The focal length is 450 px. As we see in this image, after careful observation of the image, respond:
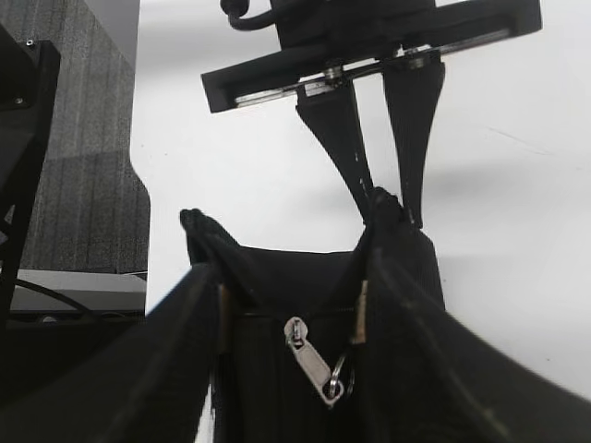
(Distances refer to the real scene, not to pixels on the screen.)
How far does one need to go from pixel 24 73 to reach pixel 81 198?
0.951m

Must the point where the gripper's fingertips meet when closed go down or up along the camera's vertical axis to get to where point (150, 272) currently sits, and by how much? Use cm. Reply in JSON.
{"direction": "down", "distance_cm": 3.7}

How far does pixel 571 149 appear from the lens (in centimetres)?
38.6

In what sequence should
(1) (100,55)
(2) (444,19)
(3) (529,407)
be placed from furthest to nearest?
1. (1) (100,55)
2. (2) (444,19)
3. (3) (529,407)

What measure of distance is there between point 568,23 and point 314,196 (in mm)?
290

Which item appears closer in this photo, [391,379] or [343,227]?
[391,379]

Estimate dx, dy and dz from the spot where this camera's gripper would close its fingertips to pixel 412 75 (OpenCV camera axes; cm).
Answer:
(5.3, -8.3, 8.3)

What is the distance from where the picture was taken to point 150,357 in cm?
7.5

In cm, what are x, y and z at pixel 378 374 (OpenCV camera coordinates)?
(1.9, 4.0, 10.8)

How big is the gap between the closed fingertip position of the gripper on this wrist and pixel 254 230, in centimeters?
29.1

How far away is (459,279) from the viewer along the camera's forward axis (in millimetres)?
362

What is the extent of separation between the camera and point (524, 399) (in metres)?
0.064

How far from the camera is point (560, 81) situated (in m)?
0.410

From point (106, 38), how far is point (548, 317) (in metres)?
1.594

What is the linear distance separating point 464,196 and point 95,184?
1207mm

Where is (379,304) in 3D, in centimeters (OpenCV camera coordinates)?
(1.9, 2.3, 10.4)

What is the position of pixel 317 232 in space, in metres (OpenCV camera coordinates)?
(0.017, 0.025, 0.399)

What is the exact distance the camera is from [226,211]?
1.382 ft

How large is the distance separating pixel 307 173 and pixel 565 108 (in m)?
0.232

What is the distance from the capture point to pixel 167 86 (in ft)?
1.596

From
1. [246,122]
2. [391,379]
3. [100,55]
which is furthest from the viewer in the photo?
[100,55]

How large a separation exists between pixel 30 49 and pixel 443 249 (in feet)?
1.510

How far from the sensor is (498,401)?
0.064 m

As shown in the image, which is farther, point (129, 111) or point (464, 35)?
point (129, 111)

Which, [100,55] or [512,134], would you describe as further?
[100,55]

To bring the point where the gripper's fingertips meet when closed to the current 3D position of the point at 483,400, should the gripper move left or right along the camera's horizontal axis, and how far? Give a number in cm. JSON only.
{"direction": "right", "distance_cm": 2.7}

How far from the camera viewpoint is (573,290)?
0.345 m
